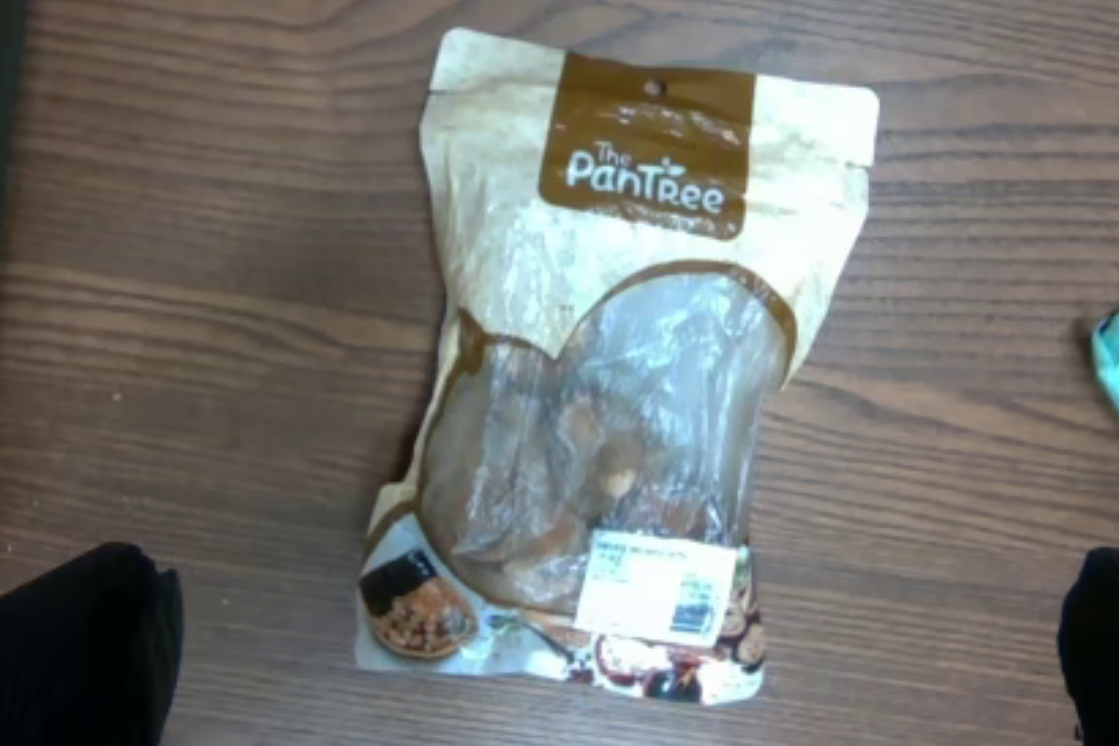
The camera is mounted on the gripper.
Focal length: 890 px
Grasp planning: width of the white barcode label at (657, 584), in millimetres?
47 millimetres
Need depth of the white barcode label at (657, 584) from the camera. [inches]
11.6 inches
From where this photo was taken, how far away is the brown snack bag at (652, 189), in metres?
0.297 metres
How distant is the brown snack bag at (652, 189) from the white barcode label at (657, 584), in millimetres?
132 millimetres
